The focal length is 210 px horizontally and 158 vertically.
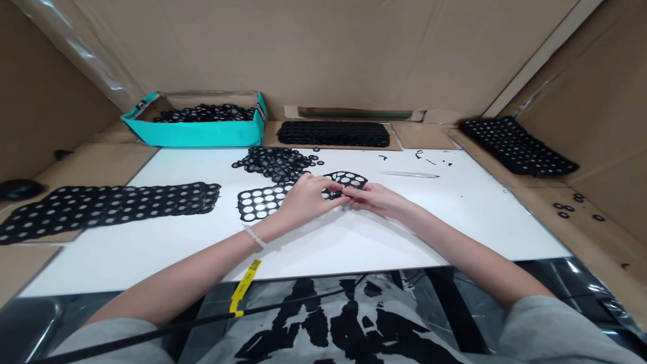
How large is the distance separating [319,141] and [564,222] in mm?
602

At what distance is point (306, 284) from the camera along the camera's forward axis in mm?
387

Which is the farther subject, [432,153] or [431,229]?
[432,153]

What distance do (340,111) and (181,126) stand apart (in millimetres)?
459

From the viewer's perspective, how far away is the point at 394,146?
0.605m

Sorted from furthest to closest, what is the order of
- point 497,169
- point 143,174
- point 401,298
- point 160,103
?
point 160,103 > point 497,169 > point 143,174 > point 401,298

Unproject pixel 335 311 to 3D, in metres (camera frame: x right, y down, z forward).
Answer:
(0.018, 0.258, 0.296)

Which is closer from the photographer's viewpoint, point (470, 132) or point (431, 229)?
point (431, 229)

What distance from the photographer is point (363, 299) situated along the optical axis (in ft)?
1.146

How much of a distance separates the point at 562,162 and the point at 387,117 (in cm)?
51.0

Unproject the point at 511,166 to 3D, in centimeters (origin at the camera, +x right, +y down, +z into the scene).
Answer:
(50.1, -5.6, 53.1)

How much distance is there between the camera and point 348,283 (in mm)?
378

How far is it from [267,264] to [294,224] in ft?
0.308

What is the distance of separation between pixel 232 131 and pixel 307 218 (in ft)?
1.146

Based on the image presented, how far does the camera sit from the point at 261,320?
330mm

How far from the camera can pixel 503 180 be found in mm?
504

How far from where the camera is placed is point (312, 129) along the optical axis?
1.908 feet

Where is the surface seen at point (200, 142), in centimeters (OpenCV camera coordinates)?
(-30.9, -13.1, 53.6)

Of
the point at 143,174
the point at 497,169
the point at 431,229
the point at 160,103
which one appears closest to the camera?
the point at 431,229

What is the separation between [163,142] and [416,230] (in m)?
0.639

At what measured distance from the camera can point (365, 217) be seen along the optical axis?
15.91 inches

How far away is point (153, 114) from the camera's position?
0.588m

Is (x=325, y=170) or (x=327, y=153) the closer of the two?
(x=325, y=170)
